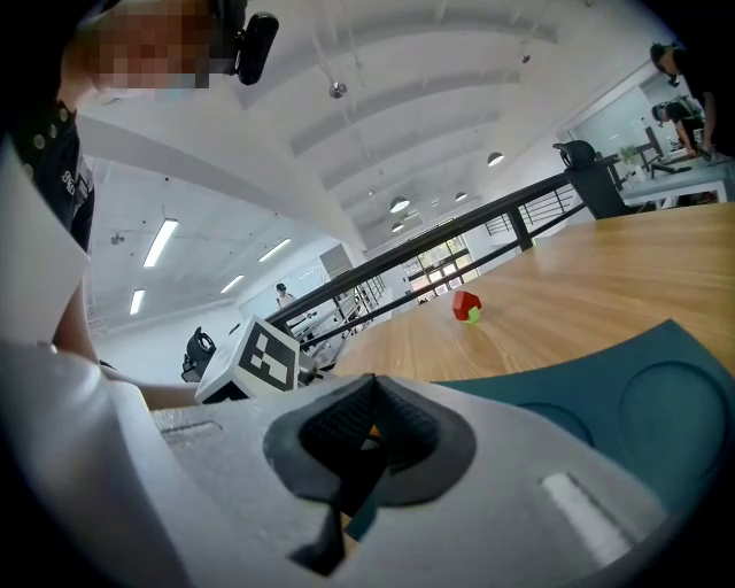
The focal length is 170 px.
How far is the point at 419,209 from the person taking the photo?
6.128 metres

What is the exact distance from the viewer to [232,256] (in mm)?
4608

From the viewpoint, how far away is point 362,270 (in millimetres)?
820

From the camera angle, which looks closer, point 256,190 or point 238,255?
point 256,190

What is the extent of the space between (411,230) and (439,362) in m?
7.057

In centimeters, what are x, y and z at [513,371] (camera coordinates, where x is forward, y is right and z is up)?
(18.1, 19.2, -10.9)

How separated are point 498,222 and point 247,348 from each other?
7531mm

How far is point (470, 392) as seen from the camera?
0.125 metres

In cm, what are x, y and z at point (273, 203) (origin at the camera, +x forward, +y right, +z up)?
(169.7, -108.7, 97.8)

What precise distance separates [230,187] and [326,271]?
4221mm

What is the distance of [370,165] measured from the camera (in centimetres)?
378.5

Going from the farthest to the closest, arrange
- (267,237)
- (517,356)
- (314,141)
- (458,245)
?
(458,245) > (267,237) > (314,141) > (517,356)

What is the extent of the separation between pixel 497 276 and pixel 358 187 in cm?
489.7

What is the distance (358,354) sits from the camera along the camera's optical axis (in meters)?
0.527

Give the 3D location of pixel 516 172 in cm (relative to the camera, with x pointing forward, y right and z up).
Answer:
(355.8, 423.1, 341.2)

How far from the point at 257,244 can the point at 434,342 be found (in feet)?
19.235

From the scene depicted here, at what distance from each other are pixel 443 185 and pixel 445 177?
47.8cm

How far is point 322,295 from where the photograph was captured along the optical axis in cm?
86.4

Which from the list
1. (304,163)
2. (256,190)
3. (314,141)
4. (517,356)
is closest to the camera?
(517,356)

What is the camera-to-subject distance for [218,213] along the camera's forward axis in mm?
2878

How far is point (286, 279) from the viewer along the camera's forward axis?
17.746 ft

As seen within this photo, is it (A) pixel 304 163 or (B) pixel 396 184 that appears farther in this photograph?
(B) pixel 396 184

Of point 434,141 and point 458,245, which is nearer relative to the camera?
point 434,141
